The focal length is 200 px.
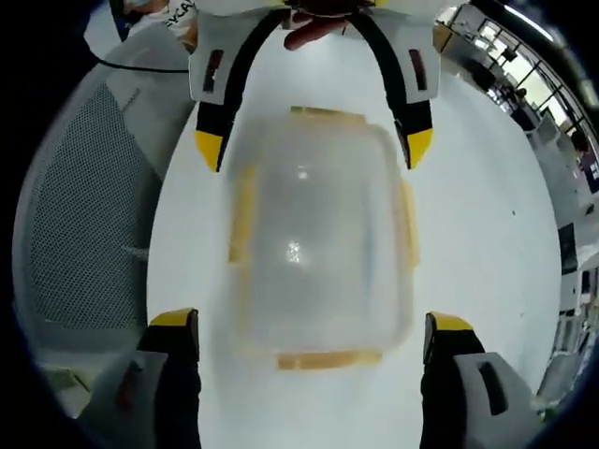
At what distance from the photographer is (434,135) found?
24.5 centimetres

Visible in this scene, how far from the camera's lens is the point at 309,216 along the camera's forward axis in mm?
189

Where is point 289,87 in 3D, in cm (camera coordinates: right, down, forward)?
(-2.5, -20.8, 24.0)

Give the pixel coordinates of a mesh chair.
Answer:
(83, 215)

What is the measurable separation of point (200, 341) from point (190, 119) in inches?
10.97

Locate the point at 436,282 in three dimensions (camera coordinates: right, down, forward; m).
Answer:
(0.146, 0.062, 0.182)

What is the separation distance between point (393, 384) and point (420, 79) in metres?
0.264

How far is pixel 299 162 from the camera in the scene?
0.670 ft

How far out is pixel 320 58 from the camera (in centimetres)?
27.6

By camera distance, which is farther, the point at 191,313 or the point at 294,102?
the point at 294,102

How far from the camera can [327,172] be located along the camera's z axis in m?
0.204

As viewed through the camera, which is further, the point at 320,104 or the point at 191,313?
the point at 320,104

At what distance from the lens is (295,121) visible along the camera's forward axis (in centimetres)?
22.0

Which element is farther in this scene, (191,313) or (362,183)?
(362,183)

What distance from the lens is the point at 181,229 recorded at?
0.175 metres

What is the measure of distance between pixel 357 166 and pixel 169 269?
0.230 metres

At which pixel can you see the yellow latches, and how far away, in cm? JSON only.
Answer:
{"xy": [244, 215], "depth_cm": 18.5}

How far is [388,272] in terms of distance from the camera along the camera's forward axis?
7.14 inches

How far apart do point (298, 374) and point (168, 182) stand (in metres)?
0.248
